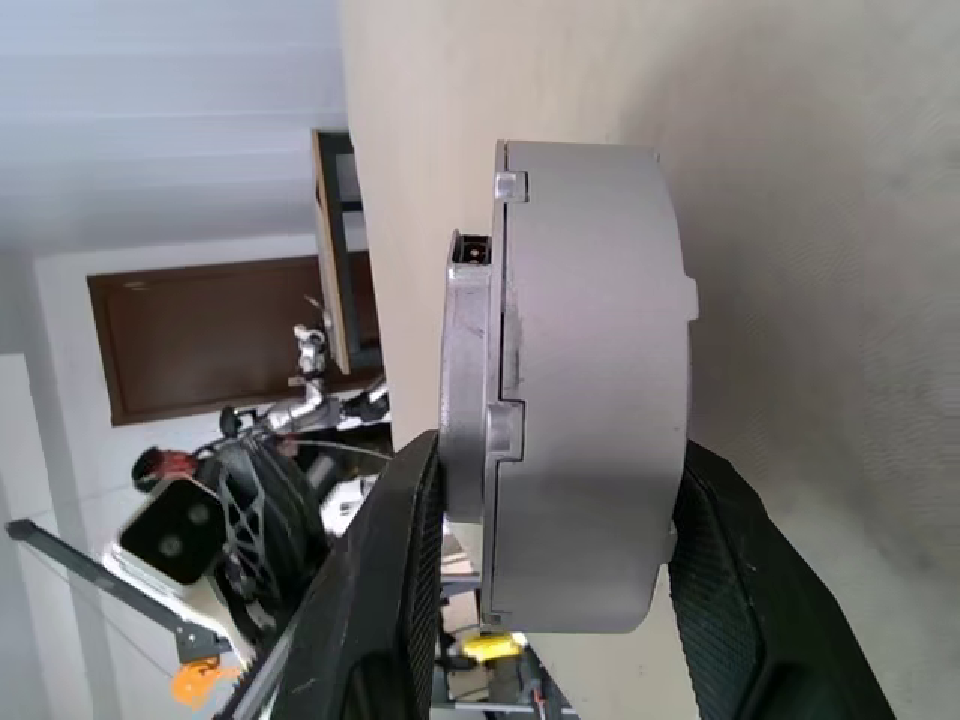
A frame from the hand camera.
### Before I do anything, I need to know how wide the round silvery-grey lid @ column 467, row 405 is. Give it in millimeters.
About 35 millimetres.

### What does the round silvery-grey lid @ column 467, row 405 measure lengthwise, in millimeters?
About 75 millimetres.

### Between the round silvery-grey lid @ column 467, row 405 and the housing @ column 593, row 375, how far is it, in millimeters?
About 21 millimetres.

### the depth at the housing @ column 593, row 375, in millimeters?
About 73 millimetres.

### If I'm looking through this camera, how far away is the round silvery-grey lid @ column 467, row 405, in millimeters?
About 86 millimetres.

